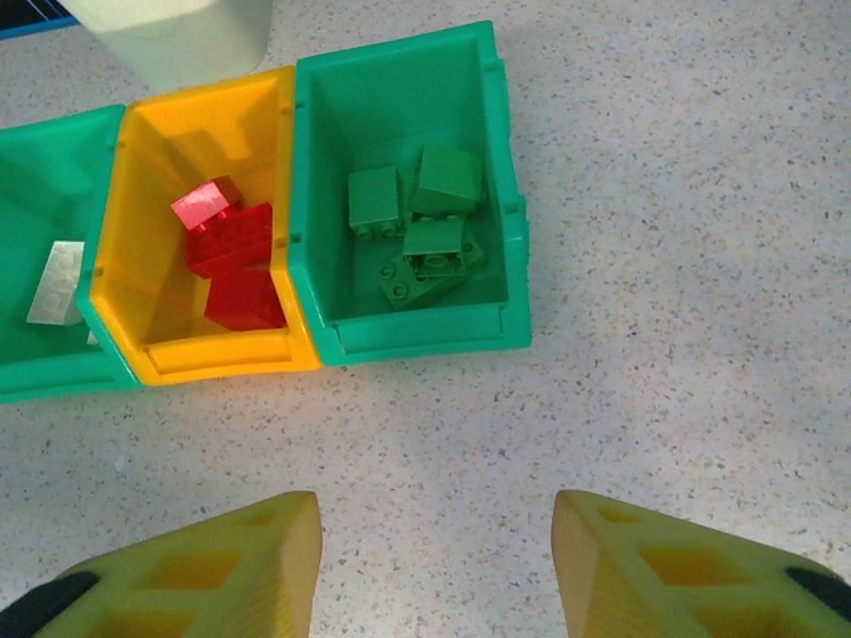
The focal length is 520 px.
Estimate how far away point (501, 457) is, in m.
0.295
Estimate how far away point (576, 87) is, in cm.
36.1
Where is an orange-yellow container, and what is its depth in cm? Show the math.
Position in the image: (184, 138)
Endpoints: (184, 91), (210, 376)
Size in pixels = √((210 − 184)² + (376 − 91)²) = 286 px
True size ≈ 18.3 cm
Distance from the camera = focal length × true size / size in pixels = 520 × 18.3 / 286 = 33.3 cm
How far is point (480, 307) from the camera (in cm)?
27.6
